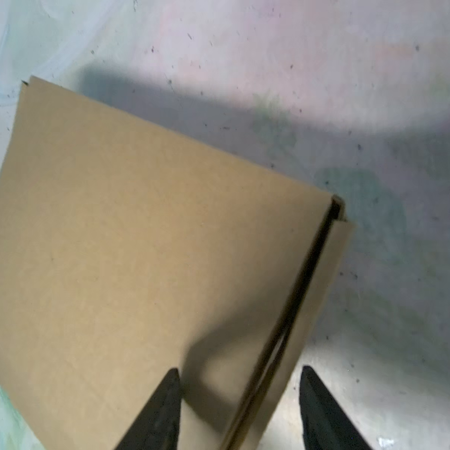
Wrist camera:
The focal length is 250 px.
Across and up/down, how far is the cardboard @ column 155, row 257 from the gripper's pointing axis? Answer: 3.4 cm left; 3.1 cm up
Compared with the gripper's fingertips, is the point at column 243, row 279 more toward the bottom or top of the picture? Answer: Top
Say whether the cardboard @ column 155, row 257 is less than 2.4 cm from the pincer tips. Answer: No
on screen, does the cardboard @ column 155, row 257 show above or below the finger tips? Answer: Above
